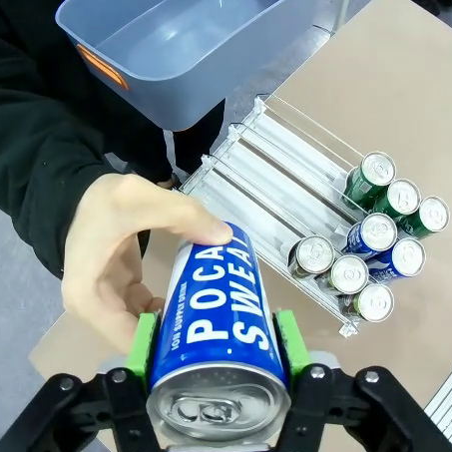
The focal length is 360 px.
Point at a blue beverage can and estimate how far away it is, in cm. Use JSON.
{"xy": [219, 380], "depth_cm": 10.2}
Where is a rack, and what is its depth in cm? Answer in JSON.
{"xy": [273, 180], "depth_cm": 61.7}
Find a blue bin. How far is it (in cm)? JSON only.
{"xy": [172, 41], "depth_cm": 41.4}
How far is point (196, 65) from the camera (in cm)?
29.5
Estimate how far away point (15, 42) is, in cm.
37.0
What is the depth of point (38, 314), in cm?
149.9
